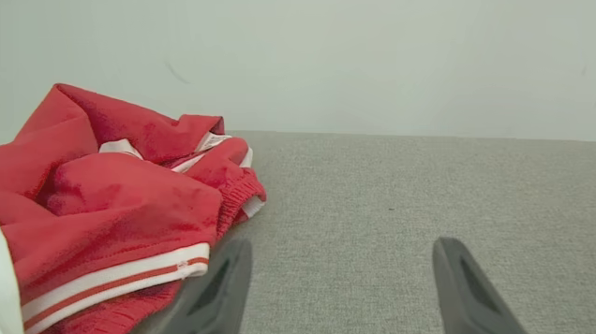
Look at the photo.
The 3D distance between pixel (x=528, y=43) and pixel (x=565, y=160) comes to 9 inches.
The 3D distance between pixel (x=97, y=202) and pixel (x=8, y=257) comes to 2 inches.
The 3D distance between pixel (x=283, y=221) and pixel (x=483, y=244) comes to 5 inches.
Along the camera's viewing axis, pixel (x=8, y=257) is 7 inches out.
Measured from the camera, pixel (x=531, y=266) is 10 inches away.
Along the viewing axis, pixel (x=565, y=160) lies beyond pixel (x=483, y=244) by 4 inches.
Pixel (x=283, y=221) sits 12 inches from the camera.
